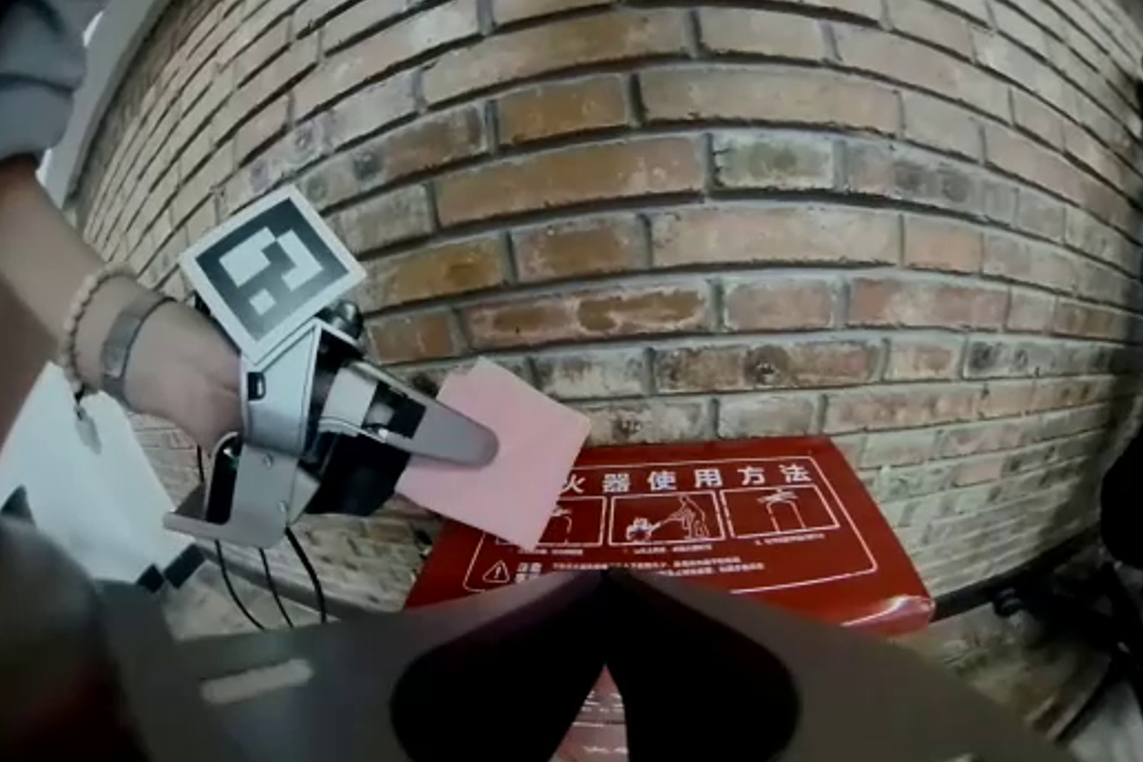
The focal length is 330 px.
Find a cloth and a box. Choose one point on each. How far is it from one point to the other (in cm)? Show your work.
Cloth: at (510, 450), depth ≈ 22.1 cm
Box: at (776, 521), depth ≈ 22.8 cm
Difference in the image plane ≈ 19.9 cm
Depth difference = 22.8 - 22.1 = 0.7 cm
Total distance = √(difference in the image plane² + depth difference²) = √(19.9² + 0.7²) = 19.9 cm
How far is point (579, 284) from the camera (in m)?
0.29
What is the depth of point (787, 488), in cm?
25.5
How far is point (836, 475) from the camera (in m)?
0.26
